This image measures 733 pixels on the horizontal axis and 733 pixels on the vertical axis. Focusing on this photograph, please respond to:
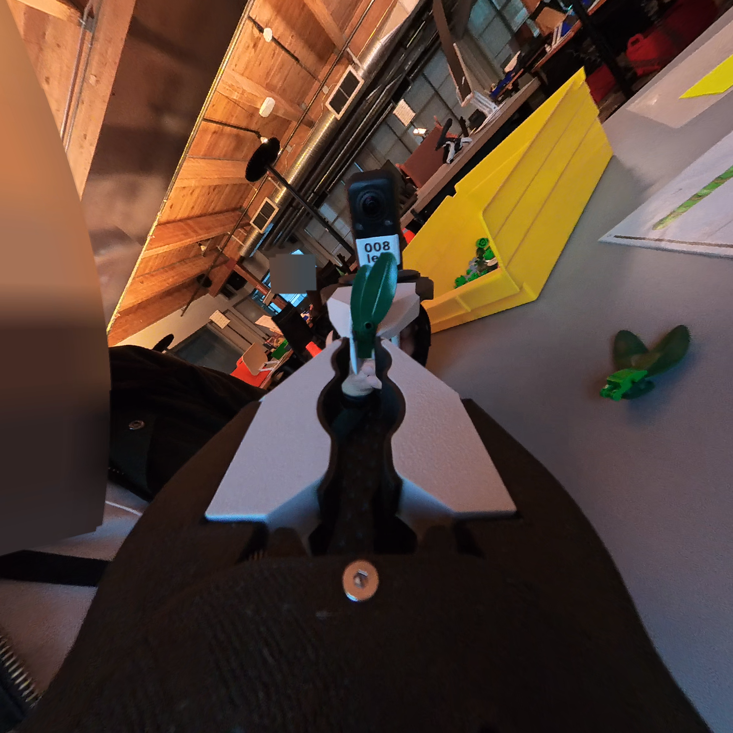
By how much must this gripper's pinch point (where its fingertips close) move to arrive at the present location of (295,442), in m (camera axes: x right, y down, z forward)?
(-0.017, 0.033, -0.072)

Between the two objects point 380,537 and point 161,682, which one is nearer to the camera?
point 161,682

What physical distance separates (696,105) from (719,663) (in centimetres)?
47.4

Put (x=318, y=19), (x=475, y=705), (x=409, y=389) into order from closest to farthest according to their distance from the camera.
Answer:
(x=475, y=705) → (x=409, y=389) → (x=318, y=19)

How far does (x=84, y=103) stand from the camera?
2.328m

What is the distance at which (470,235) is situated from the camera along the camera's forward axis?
525 mm

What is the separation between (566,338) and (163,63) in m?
3.873

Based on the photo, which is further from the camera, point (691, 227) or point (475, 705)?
point (691, 227)

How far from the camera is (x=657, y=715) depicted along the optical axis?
40 mm

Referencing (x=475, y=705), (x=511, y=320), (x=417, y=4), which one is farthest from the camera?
(x=417, y=4)

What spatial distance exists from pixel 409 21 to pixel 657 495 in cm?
716.0

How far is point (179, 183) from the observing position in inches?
156.47

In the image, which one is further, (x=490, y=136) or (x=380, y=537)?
(x=490, y=136)

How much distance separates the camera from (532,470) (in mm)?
73

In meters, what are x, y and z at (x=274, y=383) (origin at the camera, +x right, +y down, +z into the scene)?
(-0.899, 0.163, 3.010)

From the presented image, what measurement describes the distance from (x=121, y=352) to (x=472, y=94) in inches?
79.05

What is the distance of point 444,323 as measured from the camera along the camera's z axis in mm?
400

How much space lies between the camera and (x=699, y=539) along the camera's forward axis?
0.366 feet

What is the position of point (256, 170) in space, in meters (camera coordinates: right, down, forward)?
(-0.912, -1.627, 2.547)

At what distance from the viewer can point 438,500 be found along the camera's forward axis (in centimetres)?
6.6

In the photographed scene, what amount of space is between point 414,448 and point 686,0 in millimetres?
4131

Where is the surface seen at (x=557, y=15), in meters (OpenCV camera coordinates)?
(1.883, -3.463, 3.037)

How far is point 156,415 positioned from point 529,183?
429 millimetres

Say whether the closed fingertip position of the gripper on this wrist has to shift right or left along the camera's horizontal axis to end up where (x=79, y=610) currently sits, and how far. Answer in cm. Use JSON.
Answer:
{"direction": "left", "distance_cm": 18.1}

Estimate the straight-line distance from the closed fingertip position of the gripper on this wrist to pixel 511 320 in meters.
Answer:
0.217

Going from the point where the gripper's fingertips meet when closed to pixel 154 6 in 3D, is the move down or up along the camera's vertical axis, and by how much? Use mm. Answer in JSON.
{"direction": "up", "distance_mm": 2613}

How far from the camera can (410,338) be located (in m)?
0.248
